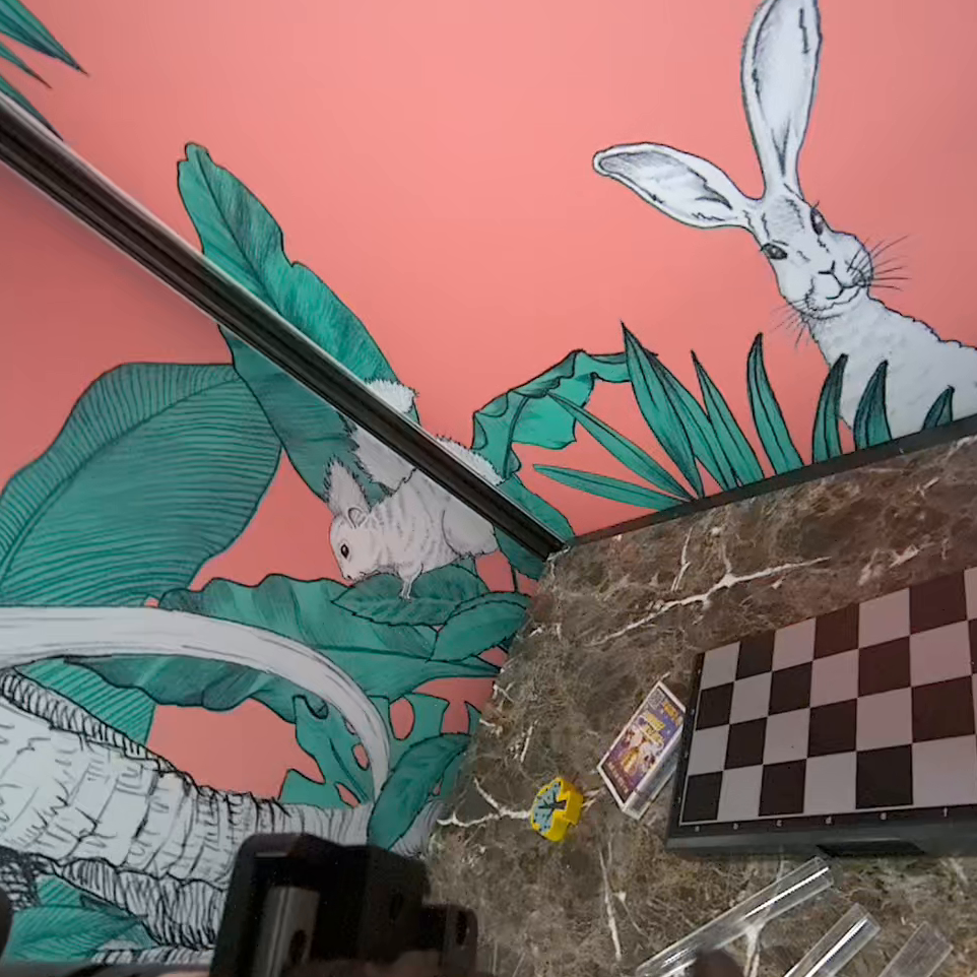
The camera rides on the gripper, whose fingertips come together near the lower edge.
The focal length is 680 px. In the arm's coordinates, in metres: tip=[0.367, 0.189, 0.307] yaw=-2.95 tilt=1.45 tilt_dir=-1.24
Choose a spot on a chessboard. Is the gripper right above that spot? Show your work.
Chessboard: at (919, 687)
Where the gripper would land: below the image
Gap right in the image ≈ 0.008 m
Gap up in the image ≈ 0.226 m
Image right, in the arm's axes = (cos(yaw), sin(yaw)) = (cos(-2.95), sin(-2.95)) = (-0.982, -0.190)
Image up, in the arm's axes = (-sin(yaw), cos(yaw)) = (0.190, -0.982)
Move = gap right * image right + gap up * image up = 0.008 * (-0.982, -0.190) + 0.226 * (0.190, -0.982) = (0.035, -0.223) m
Goal = tip + move = (0.367, 0.189) + (0.035, -0.223) = (0.402, -0.034) m
Distance to move = sqrt(0.035^2 + (-0.223)^2) = 0.226 m
Lined up (within 0.02 m)? 0.226 >= 0.02, so no
